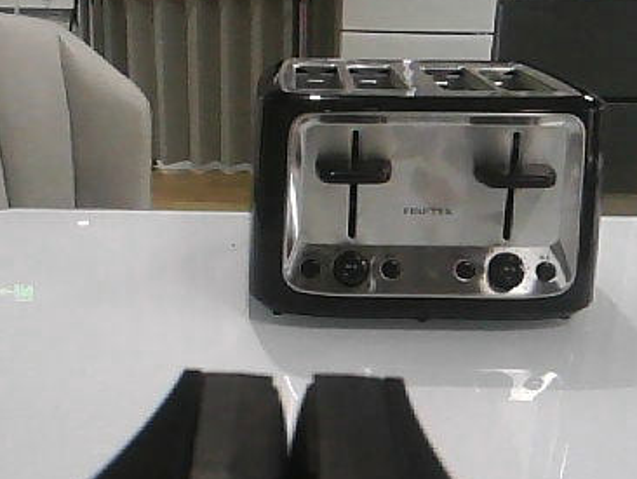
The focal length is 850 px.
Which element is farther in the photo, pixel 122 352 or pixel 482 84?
pixel 482 84

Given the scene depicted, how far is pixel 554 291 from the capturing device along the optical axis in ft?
2.10

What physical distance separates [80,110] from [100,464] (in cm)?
125.1

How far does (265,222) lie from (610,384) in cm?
26.3

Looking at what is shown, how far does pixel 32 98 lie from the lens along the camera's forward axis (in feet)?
5.18

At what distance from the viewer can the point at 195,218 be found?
2.943ft

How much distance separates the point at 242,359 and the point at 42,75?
3.815 ft

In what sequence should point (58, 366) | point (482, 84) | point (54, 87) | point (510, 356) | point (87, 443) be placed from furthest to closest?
point (54, 87) > point (482, 84) > point (510, 356) > point (58, 366) > point (87, 443)

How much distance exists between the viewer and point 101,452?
477mm

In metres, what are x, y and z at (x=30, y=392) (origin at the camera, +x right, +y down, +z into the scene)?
(-0.183, 0.097, 0.539)

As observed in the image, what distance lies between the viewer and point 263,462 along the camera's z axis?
9.5cm

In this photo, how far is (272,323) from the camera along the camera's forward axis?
65.1 cm

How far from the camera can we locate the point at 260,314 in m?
0.67

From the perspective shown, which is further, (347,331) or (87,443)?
(347,331)

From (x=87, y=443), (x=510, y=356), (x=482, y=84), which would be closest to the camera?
(x=87, y=443)

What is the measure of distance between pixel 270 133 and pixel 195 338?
0.522 feet

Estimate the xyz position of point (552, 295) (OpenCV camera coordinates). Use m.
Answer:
(0.174, 0.041, 0.641)

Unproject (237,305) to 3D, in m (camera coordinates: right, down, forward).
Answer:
(-0.065, 0.053, 0.682)

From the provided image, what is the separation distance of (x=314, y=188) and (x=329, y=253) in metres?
0.05

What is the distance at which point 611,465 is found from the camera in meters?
0.48

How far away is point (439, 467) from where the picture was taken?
94 mm

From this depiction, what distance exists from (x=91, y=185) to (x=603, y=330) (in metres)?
1.21
